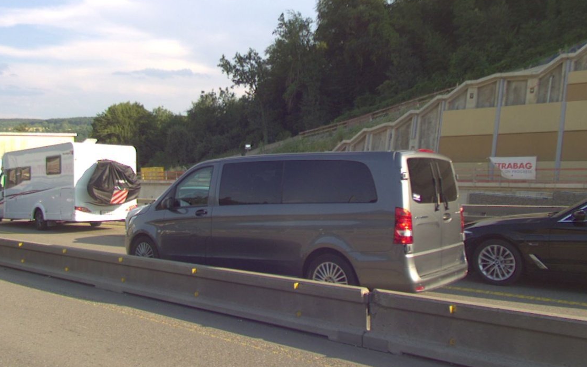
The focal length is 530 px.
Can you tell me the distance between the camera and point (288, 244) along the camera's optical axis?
21.1 feet

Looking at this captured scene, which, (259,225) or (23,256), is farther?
(23,256)

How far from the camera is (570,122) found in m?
44.3

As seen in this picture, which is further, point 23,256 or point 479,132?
point 479,132

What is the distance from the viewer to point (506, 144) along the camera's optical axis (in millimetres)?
46823

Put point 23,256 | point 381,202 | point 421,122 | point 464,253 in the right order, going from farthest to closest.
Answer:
point 421,122 > point 23,256 > point 381,202 > point 464,253

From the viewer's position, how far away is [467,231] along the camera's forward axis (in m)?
5.45

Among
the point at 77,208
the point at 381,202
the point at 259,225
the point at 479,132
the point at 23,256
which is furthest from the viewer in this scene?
the point at 479,132

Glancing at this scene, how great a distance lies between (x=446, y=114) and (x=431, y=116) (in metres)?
1.91

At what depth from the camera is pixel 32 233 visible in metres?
16.0

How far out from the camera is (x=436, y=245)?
17.7 ft

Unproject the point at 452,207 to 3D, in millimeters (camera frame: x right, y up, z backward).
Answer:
(1567, -233, -5371)

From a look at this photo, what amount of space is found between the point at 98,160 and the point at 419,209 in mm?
12851

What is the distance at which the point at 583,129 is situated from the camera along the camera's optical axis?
4374 centimetres

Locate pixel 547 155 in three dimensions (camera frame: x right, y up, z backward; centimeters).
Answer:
(2060, 218, -4489)

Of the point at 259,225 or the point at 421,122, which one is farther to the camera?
the point at 421,122

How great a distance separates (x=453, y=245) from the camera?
542cm

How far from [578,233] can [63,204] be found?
13.7 m

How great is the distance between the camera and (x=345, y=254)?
19.4ft

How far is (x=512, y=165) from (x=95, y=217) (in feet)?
115

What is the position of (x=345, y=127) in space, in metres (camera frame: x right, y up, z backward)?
(6.56, 7.03, -68.45)

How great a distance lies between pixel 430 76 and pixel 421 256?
79876 mm

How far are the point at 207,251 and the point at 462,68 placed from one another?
7524 cm
